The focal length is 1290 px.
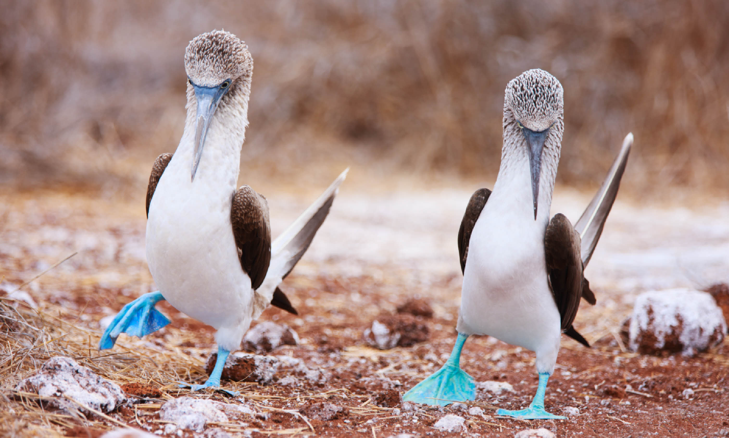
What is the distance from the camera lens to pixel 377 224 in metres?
14.2

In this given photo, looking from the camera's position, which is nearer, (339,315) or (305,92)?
(339,315)

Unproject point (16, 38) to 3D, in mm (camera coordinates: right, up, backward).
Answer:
(-3749, 1944, -13914)

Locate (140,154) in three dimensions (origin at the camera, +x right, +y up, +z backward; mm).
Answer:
(-3096, 893, -17812)

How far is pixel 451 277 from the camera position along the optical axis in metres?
11.1

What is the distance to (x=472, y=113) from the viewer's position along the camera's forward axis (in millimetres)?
20016

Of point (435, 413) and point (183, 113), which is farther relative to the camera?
point (183, 113)

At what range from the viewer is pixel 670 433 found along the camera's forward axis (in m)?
5.09

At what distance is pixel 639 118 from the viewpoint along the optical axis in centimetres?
1934

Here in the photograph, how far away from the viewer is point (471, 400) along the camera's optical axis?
587cm

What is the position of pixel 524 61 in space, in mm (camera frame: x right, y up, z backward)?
(2483, 2439, -20000)

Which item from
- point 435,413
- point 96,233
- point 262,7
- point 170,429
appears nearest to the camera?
point 170,429

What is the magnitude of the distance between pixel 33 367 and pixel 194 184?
3.10 ft

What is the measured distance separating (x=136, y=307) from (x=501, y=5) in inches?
605

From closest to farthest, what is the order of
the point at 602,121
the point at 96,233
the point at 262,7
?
the point at 96,233 → the point at 602,121 → the point at 262,7

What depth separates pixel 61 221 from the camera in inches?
458

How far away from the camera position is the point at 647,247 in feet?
41.3

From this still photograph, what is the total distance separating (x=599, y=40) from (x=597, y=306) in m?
10.9

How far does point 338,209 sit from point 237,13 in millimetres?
11298

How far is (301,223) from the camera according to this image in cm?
665

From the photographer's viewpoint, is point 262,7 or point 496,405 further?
point 262,7

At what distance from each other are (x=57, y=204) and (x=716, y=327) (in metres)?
7.65

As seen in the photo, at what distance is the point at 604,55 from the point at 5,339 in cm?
1565
